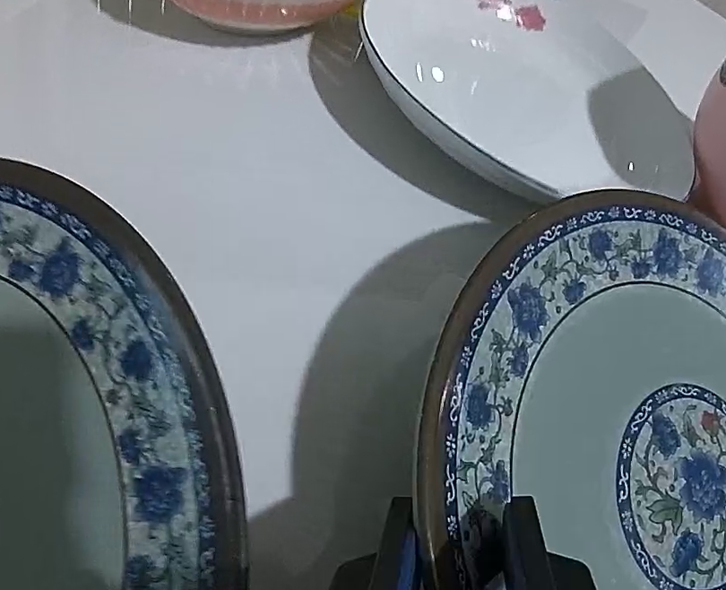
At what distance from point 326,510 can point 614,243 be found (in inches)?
4.70

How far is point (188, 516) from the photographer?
11.4 cm

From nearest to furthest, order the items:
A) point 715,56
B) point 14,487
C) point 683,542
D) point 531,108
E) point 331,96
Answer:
1. point 14,487
2. point 683,542
3. point 331,96
4. point 531,108
5. point 715,56

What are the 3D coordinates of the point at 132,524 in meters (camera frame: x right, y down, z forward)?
(-0.057, 0.051, 0.114)

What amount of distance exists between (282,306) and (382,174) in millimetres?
69

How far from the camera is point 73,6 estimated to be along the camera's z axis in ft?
0.702

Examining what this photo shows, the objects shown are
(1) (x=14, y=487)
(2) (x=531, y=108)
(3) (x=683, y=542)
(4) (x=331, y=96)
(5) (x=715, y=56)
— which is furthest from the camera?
(5) (x=715, y=56)

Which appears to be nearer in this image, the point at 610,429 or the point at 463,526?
the point at 463,526

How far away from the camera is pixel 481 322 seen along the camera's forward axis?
0.432ft

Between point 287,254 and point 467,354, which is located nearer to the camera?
point 467,354

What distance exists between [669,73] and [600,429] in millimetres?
338

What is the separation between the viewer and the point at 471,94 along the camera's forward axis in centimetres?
24.8

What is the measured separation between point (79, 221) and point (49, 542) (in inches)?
3.27

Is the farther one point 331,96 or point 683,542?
point 331,96

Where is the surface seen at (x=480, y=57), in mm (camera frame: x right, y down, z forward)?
(56, -125, 264)

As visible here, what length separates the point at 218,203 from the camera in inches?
7.01

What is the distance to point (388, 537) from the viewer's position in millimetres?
97

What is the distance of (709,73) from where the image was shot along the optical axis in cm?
39.0

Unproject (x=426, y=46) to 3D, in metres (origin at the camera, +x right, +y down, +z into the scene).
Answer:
(0.026, -0.122, 0.248)

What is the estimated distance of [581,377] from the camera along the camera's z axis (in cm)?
14.9

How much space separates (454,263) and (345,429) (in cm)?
7.3

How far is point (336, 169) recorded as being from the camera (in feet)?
0.653
